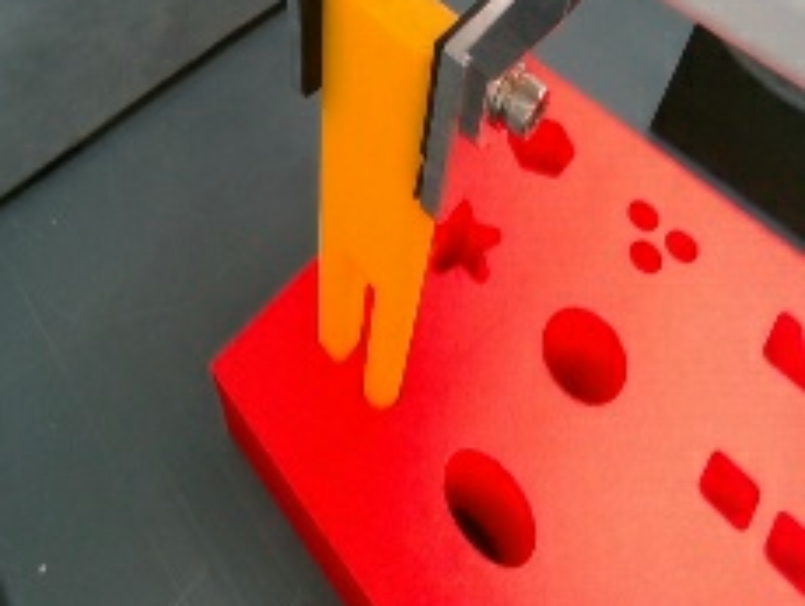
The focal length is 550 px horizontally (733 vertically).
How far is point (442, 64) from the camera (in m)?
0.116
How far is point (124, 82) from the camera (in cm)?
36.8
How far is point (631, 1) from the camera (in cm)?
44.2
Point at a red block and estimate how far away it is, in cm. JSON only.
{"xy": [530, 502], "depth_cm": 20.4}
